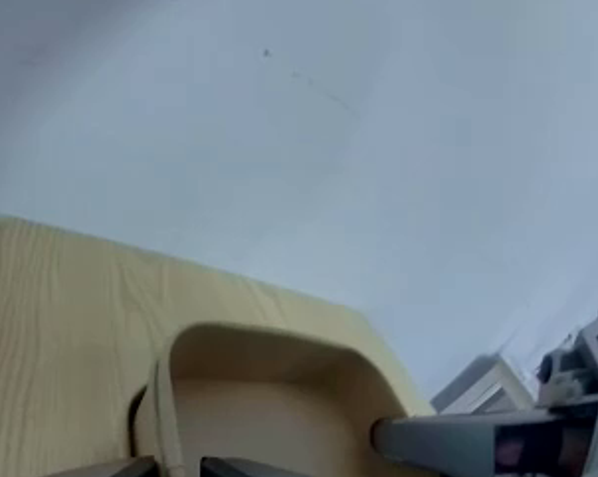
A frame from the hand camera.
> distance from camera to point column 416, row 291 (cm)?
61.8
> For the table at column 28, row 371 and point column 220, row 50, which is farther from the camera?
point column 220, row 50
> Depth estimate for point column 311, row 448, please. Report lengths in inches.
5.9
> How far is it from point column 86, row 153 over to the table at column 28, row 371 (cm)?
20.7
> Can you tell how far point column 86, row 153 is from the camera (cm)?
23.5
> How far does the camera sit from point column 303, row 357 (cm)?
17.3
